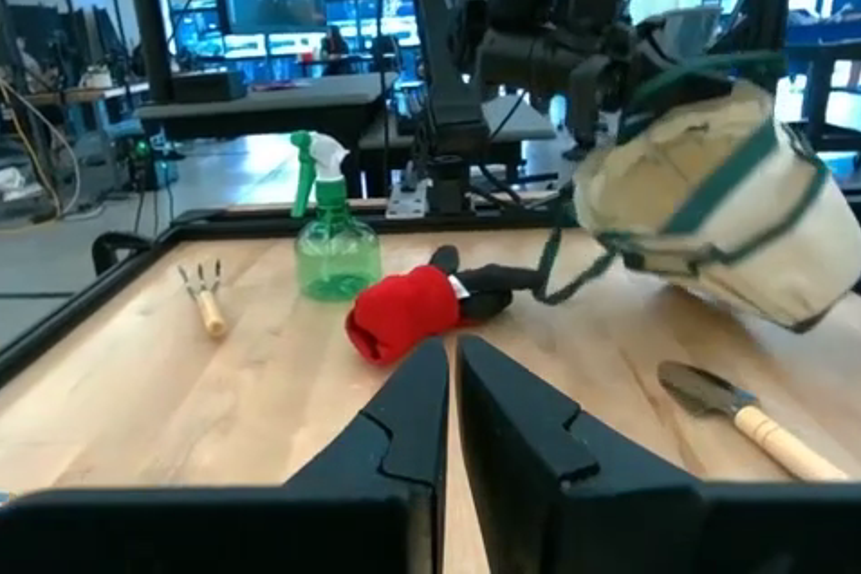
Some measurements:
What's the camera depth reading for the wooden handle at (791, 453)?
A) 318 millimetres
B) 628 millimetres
A
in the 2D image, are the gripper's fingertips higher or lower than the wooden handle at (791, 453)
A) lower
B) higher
B
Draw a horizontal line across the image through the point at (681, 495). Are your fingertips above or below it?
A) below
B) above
B
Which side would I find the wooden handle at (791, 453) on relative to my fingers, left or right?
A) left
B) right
B
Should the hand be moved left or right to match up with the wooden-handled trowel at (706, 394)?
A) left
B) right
B
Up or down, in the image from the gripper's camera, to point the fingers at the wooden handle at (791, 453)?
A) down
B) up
A
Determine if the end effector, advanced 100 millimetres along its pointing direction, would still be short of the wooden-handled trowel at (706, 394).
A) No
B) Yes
B
